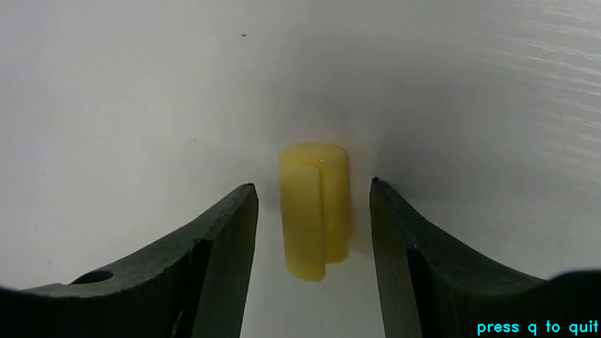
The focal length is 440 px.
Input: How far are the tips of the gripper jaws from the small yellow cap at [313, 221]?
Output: ~0.5 in
